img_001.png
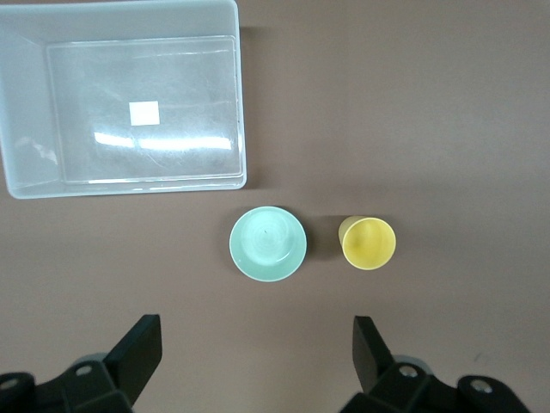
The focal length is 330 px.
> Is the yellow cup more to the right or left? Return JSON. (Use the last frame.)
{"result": "right"}
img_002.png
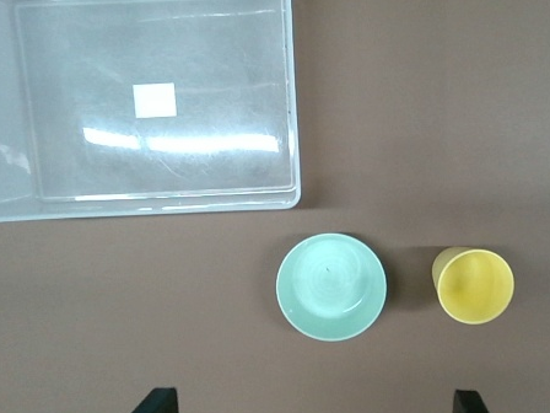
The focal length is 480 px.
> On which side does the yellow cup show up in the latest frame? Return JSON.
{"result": "right"}
